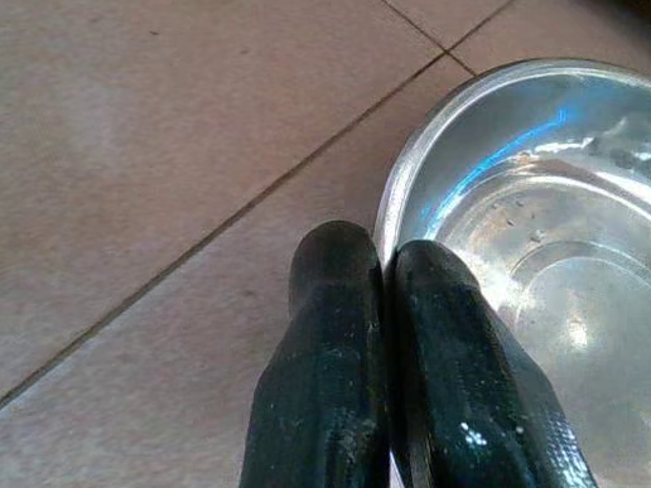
Measure the surface at 544,134 to the surface at 602,163, straight line. I need it in centimetres. Digits only.
3
If I'm looking through this camera, how far away is the surface at 453,8, in centimetres? Digits only.
21
the surface at 34,465 further from lens than the surface at 579,405
No.
What distance is the surface at 649,0 from the camera at, in centimetres? Digits only.
25
I want to know how far the surface at 579,405 is from the surface at 453,8. I need it in centimetres. Digits only.
16
